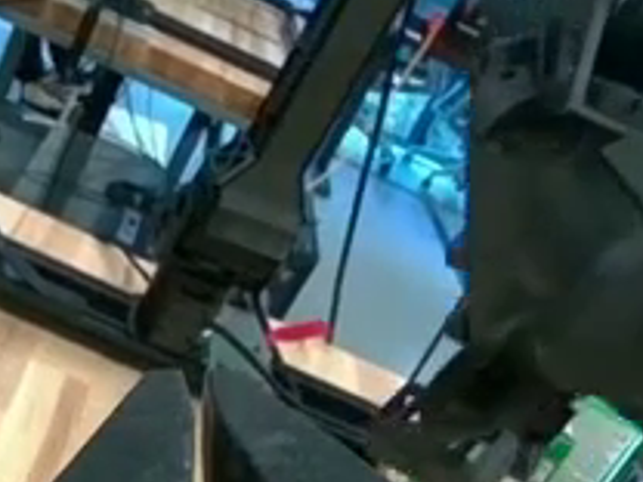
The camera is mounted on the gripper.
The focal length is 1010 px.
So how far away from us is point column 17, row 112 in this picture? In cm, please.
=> It's roughly 283cm from the lens.
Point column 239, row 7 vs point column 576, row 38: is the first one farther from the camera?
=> Yep.
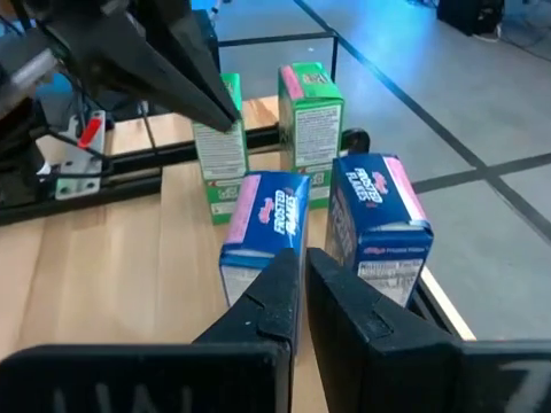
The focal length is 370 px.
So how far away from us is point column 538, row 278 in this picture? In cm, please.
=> It's roughly 134cm from the lens.
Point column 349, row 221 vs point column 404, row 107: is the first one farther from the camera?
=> Nope.
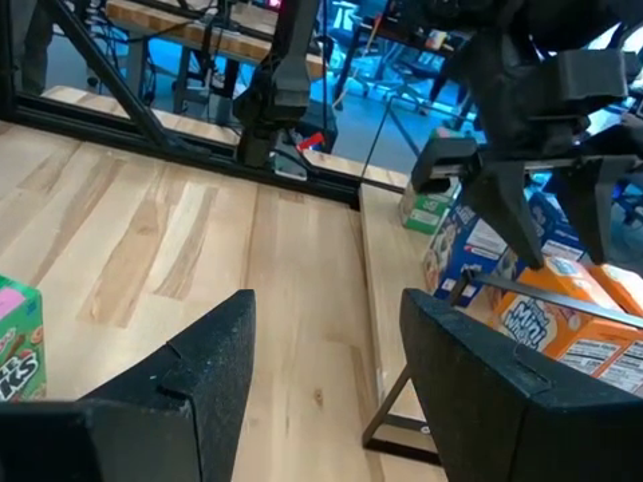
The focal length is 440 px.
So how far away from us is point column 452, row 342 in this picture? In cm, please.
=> It's roughly 8cm from the lens.
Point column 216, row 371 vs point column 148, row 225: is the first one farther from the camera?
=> Nope.
